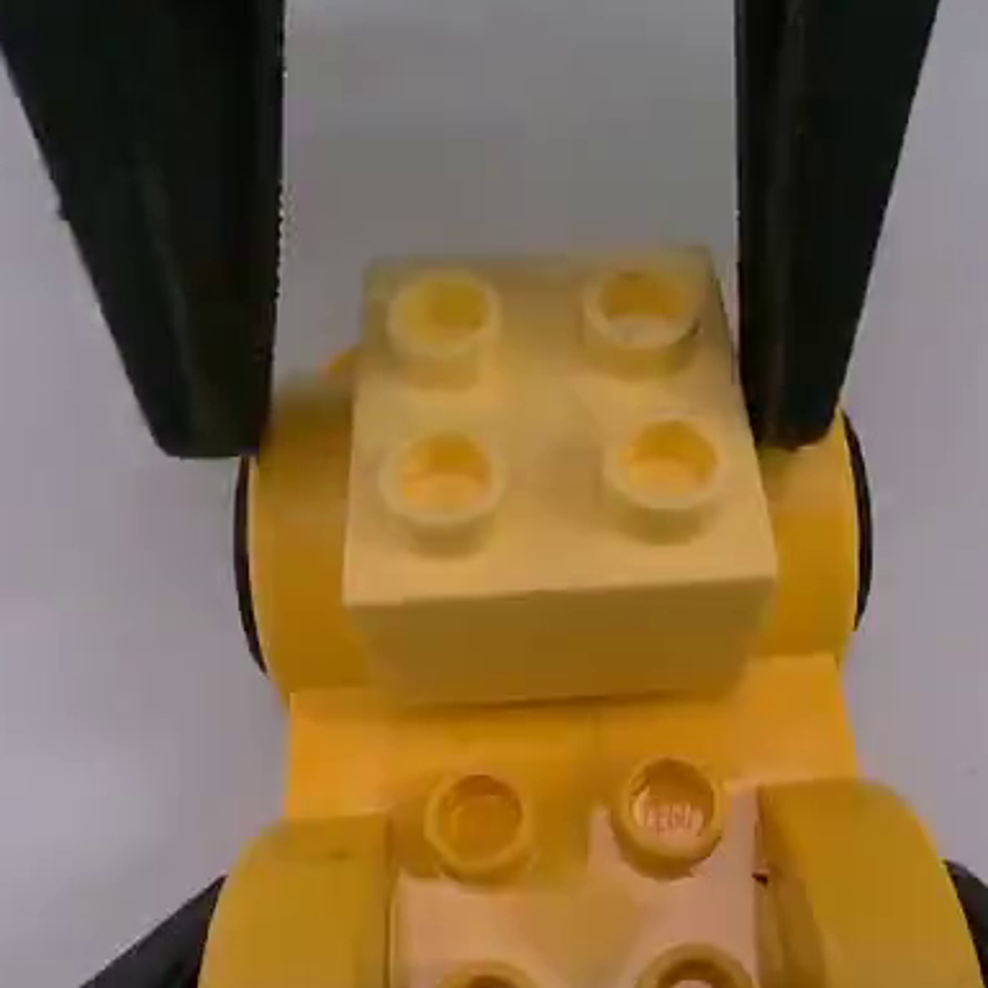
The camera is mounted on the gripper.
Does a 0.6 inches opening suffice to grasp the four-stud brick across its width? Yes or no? No.
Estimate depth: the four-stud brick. 3.0 inches.
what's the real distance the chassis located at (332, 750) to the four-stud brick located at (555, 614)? 1.1 inches.
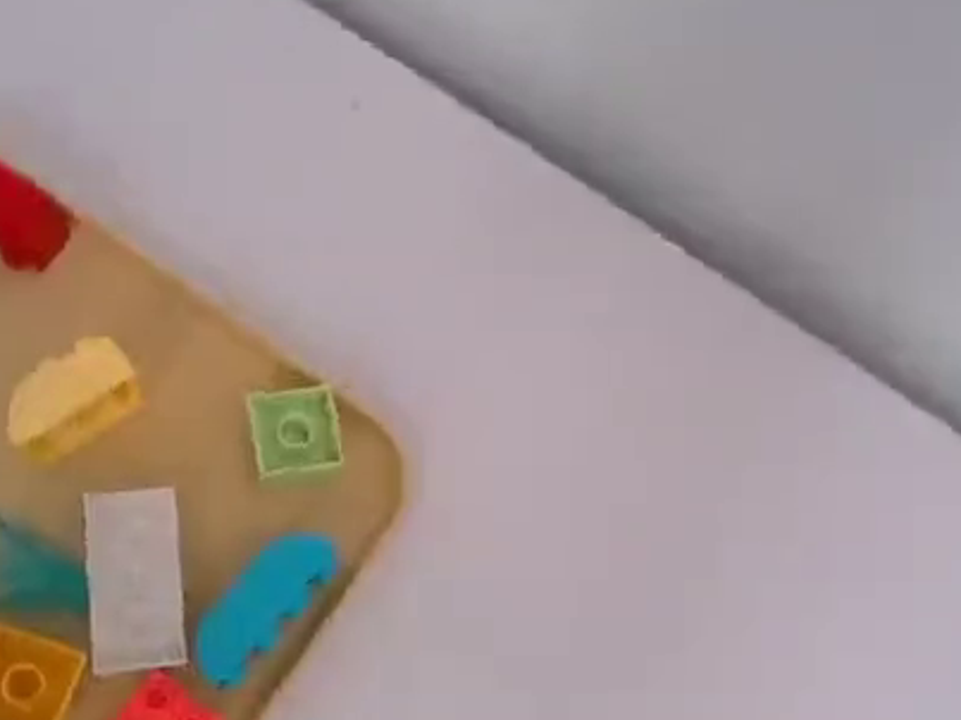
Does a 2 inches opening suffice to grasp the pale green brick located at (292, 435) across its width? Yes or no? Yes.
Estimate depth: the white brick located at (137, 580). 13.0 inches.
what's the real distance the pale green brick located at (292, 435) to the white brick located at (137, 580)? 3.0 inches.
